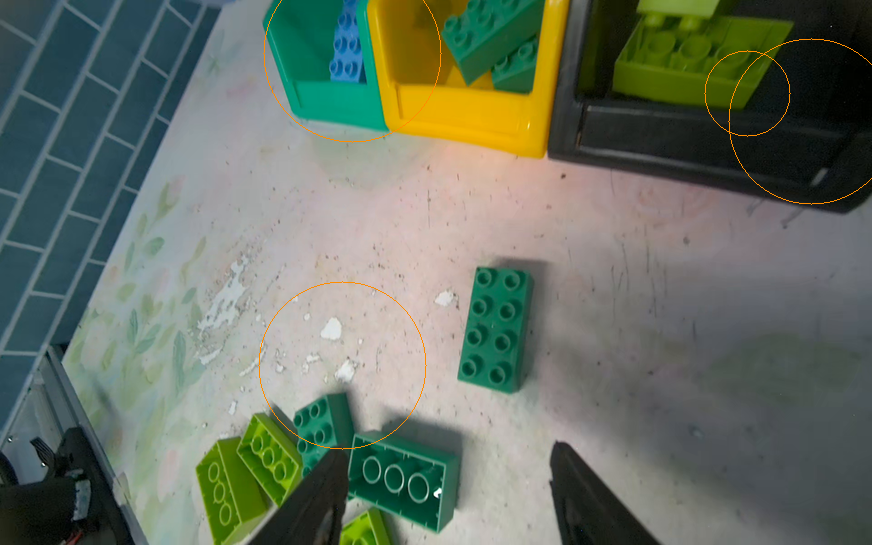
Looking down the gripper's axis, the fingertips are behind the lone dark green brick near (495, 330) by 3.2 inches.
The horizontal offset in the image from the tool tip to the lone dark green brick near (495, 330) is 1.2 inches right.
